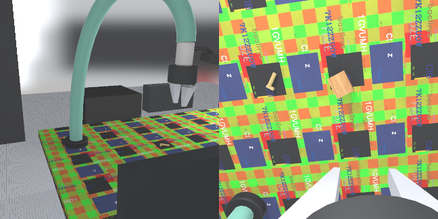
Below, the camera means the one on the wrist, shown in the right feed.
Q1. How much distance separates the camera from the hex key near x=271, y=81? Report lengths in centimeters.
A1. 32.3 cm.

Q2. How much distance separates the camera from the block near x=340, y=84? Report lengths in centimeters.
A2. 27.9 cm.

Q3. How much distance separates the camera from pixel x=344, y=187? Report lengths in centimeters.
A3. 37.0 cm.

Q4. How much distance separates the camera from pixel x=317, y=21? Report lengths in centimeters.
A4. 28.6 cm.

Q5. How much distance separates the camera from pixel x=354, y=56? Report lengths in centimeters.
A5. 29.1 cm.

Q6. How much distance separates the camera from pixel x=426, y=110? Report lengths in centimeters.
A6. 29.6 cm.

